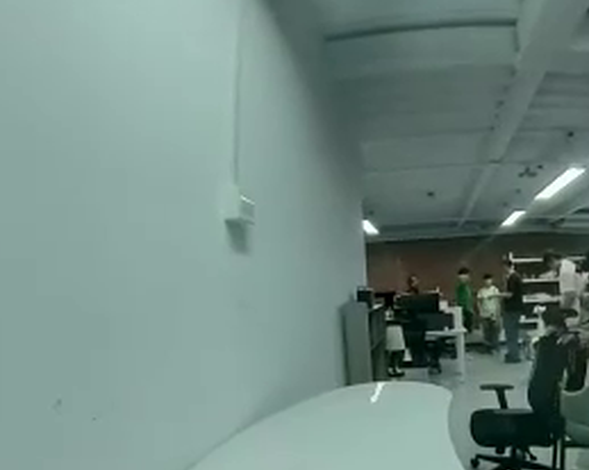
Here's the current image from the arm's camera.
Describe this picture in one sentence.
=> An open office with a plain pale wall on the left, a rounded white table in front, and several people standing near desks and shelves in the background.
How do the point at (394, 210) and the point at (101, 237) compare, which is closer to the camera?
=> point at (101, 237)
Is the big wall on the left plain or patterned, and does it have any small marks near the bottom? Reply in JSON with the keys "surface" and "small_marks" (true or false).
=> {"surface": "plain", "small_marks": true}
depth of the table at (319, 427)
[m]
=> 0.787
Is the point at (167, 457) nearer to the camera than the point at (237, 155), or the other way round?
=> point at (167, 457)
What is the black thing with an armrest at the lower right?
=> It is a black office chair.
